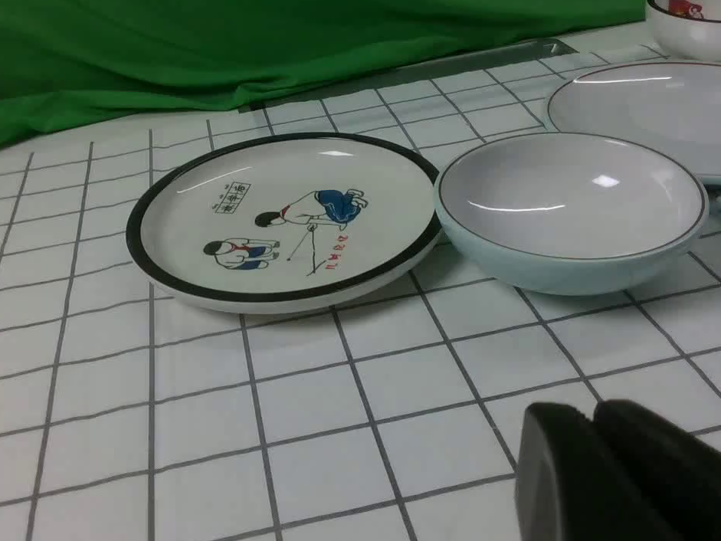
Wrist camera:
- pixel (171, 198) depth: 43.2 cm
- pixel (489, 149) vs pixel (319, 456) depth delta: 12.1 cm
- viewer distance to pixel (76, 306): 37.4 cm
- pixel (462, 333) camera distance: 33.9 cm
